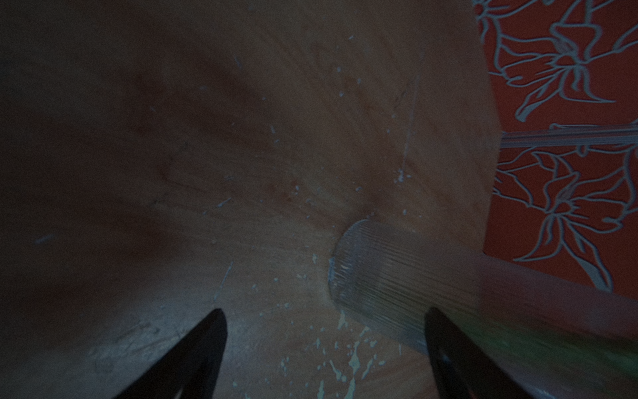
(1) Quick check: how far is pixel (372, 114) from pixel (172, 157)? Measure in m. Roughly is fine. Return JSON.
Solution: {"result_m": 0.17}
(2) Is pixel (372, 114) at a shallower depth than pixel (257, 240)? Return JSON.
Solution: {"result": false}
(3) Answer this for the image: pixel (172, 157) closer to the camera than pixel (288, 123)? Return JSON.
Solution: {"result": true}
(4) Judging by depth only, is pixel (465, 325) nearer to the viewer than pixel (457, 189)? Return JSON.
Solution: {"result": true}
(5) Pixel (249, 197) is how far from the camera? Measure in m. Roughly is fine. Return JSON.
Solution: {"result_m": 0.14}
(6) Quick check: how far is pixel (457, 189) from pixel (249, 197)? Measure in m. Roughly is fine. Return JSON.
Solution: {"result_m": 0.42}
